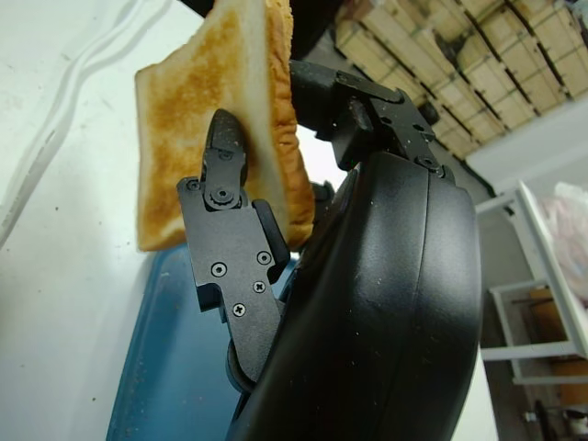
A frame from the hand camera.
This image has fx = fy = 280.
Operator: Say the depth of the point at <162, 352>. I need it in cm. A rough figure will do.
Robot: 18 cm
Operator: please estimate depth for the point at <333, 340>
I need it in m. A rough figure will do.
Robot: 0.05 m
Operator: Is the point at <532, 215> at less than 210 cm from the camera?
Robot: yes
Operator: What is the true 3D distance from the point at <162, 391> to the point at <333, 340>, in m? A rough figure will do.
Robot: 0.18 m
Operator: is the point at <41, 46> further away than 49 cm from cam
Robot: no
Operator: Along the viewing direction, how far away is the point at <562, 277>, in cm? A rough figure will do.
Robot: 112 cm
